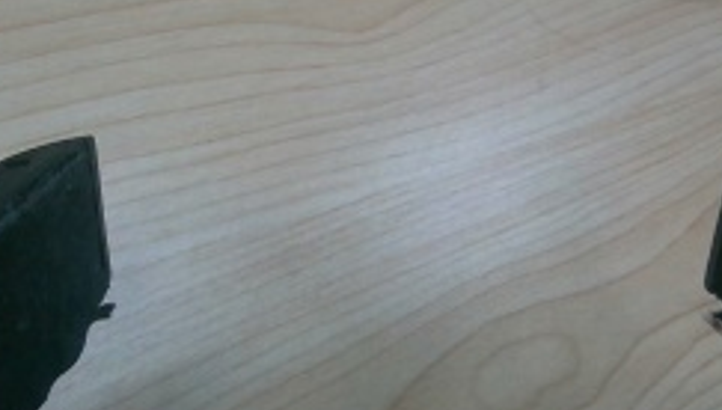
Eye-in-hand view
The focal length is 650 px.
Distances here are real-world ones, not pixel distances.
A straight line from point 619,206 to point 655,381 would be 4.2 cm long.
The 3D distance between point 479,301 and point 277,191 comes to 4.8 cm.
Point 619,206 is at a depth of 15.6 cm.
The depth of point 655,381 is 13.4 cm.
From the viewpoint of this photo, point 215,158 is 14.2 cm away.
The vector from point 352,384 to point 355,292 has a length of 1.8 cm.
